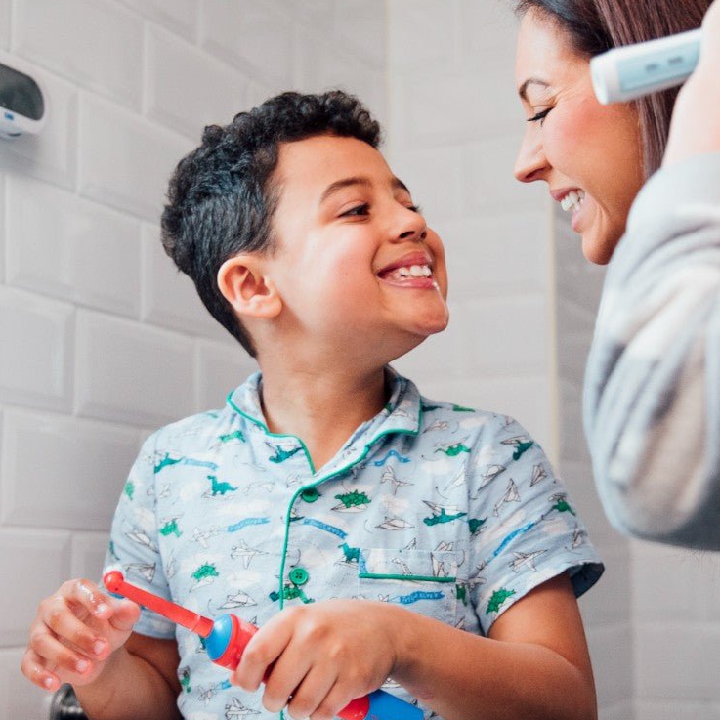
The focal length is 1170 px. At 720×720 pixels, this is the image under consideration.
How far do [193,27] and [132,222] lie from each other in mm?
300

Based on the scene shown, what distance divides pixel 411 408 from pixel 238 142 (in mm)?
372

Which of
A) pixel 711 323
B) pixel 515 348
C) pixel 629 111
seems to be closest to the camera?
pixel 711 323

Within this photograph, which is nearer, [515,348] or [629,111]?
[629,111]

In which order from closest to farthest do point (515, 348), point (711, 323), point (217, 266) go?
1. point (711, 323)
2. point (217, 266)
3. point (515, 348)

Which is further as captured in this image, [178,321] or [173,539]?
[178,321]

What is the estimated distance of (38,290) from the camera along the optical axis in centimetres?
123

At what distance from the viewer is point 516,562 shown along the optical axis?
1101 mm

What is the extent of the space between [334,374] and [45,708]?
1.48 ft

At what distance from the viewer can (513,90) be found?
1.79m

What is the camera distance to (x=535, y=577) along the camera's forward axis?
3.54ft

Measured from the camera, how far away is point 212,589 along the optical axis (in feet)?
3.74

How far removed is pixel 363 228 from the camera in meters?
1.24

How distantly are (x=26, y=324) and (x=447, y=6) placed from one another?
3.20ft

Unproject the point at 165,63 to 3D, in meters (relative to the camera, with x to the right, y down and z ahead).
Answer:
(-0.24, -0.36, 1.45)

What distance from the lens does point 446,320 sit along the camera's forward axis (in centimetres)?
122

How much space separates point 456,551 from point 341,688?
333 mm

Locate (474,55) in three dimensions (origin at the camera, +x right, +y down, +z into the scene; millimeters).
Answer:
(179, -476, 1839)

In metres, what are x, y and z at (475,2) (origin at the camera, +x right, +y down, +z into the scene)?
(0.18, -0.56, 1.85)

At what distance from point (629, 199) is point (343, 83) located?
0.76 metres

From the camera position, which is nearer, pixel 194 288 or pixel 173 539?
pixel 173 539

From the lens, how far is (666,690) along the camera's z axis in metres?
1.81

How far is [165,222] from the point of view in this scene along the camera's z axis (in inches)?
54.2
